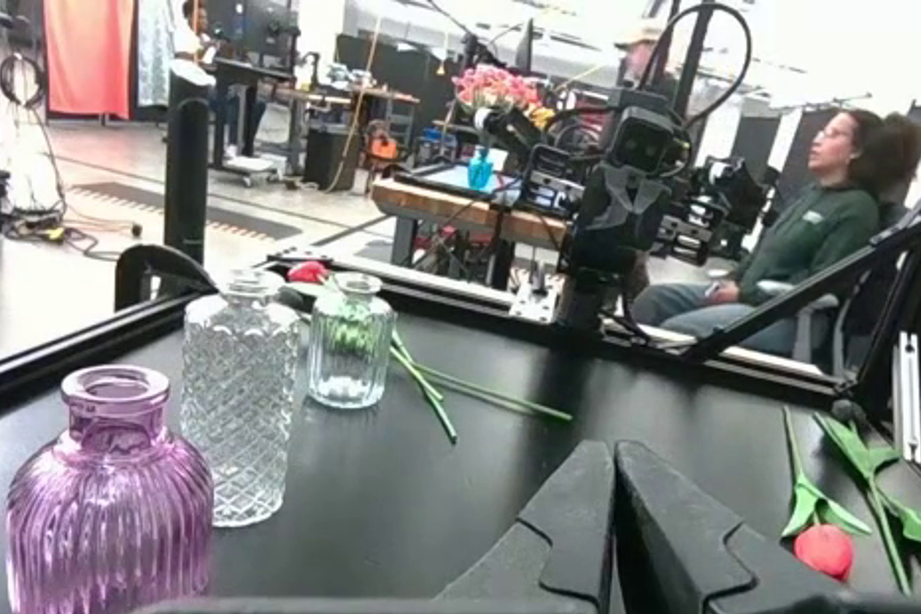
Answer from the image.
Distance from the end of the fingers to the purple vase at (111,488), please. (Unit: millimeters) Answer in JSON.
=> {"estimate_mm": 188}
